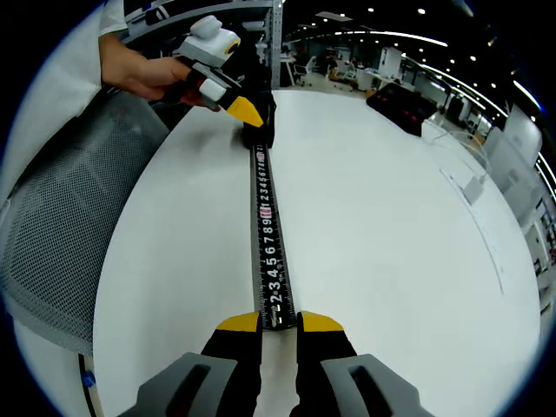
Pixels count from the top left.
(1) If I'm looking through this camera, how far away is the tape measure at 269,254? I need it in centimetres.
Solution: From the viewpoint of this photo, the tape measure at 269,254 is 14.6 centimeters away.
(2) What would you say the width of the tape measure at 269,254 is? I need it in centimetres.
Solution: The physical width of the tape measure at 269,254 comes out to 2.4 centimeters.
